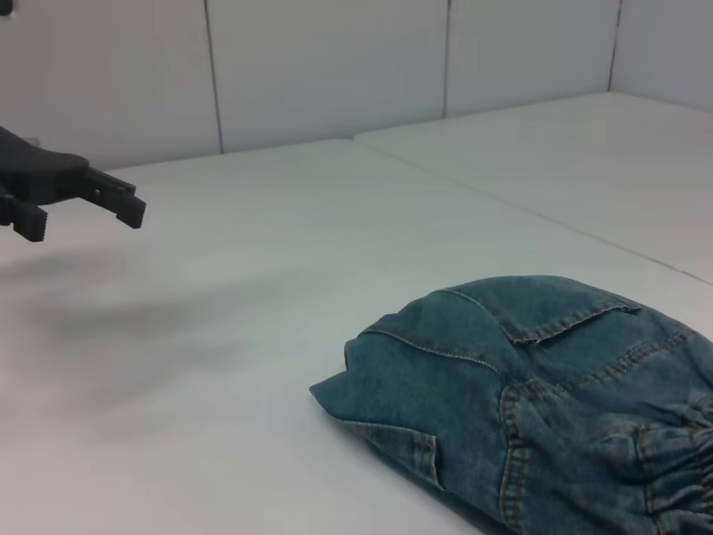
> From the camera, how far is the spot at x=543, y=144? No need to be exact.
About 99 centimetres.
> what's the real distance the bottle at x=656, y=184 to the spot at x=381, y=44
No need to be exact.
No bottle in this image.
